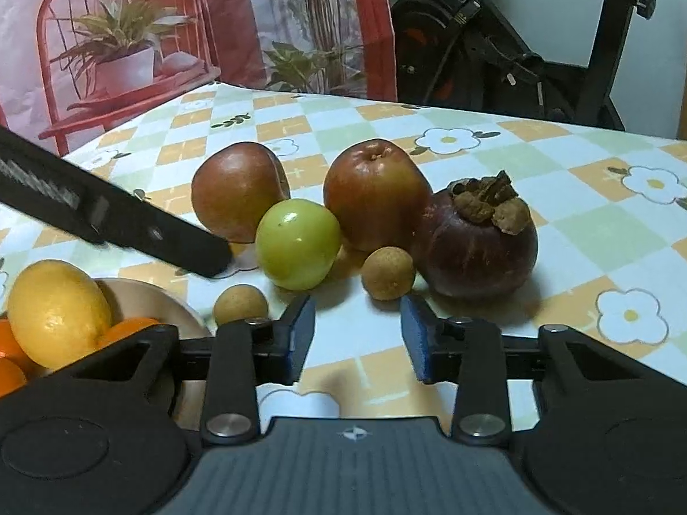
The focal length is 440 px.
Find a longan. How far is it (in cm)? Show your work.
Location: (388, 272)
Edge pixels: (381, 247), (394, 300)
Apparent size = √((394 − 381)² + (300 − 247)²) = 55 px
Real size ≈ 2.6 cm
Distance from the camera = focal length × real size ÷ apparent size = 440 × 2.6 ÷ 55 = 20.8 cm
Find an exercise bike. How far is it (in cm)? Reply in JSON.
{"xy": [502, 34], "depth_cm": 92.7}
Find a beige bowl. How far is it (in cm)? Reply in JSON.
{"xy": [150, 300], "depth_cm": 19.4}
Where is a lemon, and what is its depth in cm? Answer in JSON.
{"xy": [58, 314], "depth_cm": 15.5}
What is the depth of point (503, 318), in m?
0.188
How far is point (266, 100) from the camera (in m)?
0.517
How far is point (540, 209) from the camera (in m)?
0.257
